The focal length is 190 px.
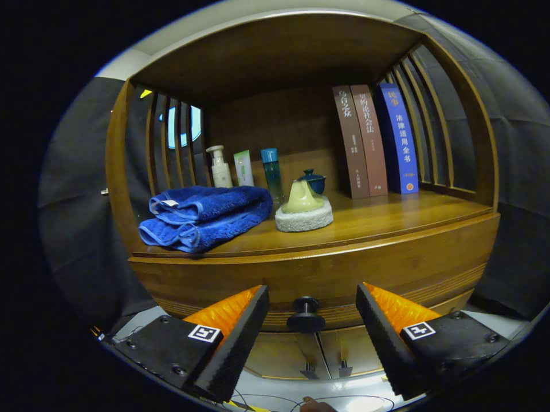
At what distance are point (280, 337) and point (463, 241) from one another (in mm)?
242

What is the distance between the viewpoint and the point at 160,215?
0.251 m

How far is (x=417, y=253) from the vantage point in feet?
0.434

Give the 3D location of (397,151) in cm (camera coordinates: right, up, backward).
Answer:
(21.4, 11.8, -27.3)

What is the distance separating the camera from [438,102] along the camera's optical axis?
17.4cm

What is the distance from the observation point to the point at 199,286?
0.186 m

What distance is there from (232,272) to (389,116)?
37.2 centimetres

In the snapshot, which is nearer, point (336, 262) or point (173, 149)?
point (336, 262)

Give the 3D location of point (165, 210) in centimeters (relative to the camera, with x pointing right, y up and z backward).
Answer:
(-17.8, -0.6, -26.5)

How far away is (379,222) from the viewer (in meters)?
0.184

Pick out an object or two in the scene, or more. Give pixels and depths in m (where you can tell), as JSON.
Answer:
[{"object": "pale handle", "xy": [304, 212], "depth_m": 0.214}, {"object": "small dark lidded pot", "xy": [313, 181]}, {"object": "drawer knob", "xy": [305, 314], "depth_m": 0.129}, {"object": "folded blue towel", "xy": [204, 217], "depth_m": 0.218}]

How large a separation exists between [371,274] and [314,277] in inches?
2.11

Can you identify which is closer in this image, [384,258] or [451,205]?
[384,258]

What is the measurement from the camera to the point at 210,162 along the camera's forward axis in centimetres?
51.3

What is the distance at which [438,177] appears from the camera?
245mm

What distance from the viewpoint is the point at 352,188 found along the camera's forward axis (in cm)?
32.4

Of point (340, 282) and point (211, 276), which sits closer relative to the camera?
point (340, 282)

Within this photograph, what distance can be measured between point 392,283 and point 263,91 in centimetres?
58.9
